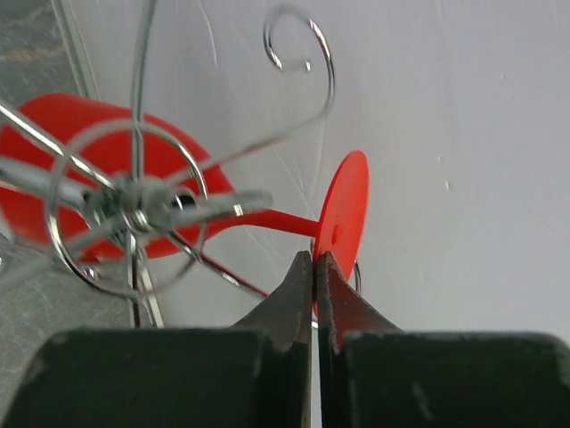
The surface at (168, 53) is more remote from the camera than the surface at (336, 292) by 31.8 centimetres.
